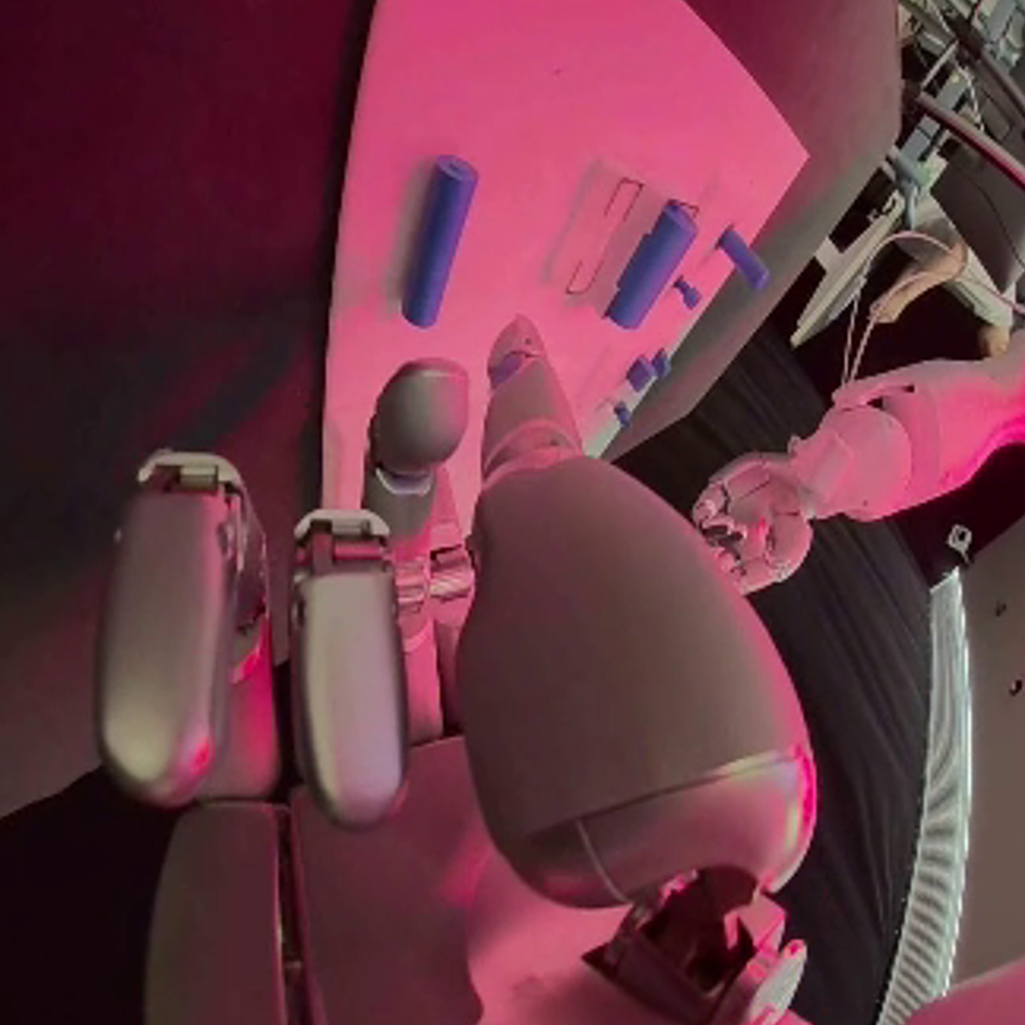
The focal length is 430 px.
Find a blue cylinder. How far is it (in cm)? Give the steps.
Position in the image: (453, 185)
Endpoints: (417, 322), (459, 160)
Span in pixels = √((459 - 417)² + (322 - 160)²) = 167 px
Actual span ≈ 4.8 cm
Depth = focal length · actual span / span in pixels = 430 · 4.8 / 167 = 12.4 cm
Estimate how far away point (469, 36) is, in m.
0.094
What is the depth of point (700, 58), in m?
0.143
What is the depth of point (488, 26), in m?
0.095
